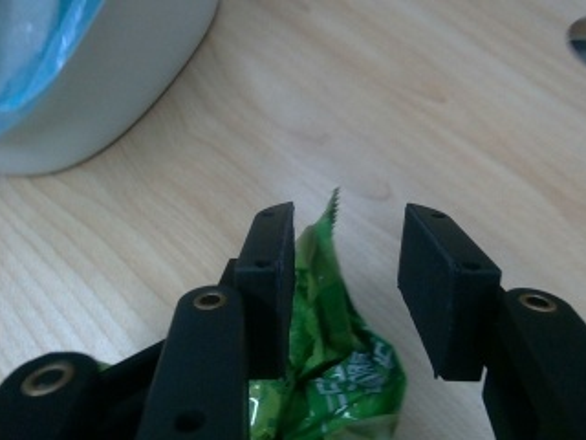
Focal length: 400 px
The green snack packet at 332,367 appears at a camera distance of 5 in.
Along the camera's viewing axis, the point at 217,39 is 9 in out.
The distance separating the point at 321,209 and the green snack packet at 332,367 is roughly 3 in.
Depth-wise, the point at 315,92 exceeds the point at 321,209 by 1 in.
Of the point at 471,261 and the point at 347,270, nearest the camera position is the point at 471,261.
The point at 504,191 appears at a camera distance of 7 in.
